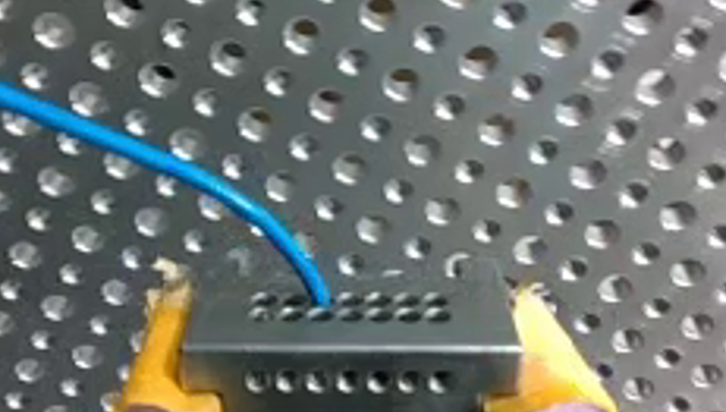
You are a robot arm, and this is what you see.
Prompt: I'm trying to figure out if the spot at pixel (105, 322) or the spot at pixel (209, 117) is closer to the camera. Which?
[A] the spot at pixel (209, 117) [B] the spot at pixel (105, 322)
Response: [A]

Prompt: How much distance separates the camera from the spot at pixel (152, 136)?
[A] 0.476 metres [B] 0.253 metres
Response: [B]

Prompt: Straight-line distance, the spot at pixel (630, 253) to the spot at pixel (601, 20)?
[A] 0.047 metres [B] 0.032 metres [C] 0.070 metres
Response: [C]

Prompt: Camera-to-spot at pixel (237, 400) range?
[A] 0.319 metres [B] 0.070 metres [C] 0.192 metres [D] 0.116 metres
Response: [D]

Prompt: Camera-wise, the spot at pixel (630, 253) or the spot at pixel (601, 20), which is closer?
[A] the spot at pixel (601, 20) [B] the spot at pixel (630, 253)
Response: [A]

